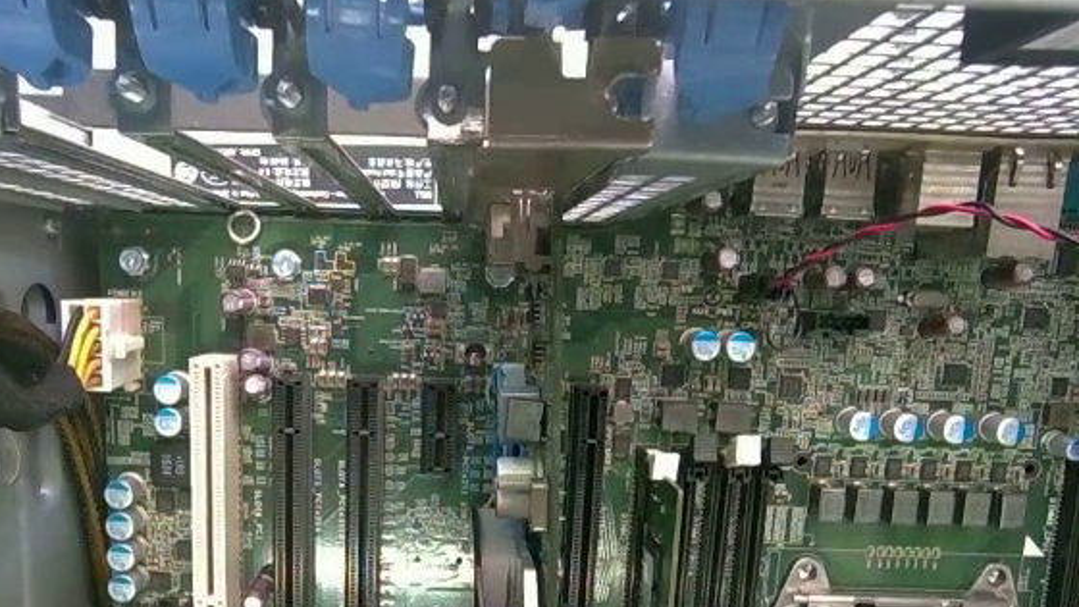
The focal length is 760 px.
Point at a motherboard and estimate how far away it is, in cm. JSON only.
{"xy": [777, 500], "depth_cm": 21.6}
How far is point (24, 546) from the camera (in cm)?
18.9
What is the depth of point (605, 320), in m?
0.209
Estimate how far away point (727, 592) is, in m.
0.218
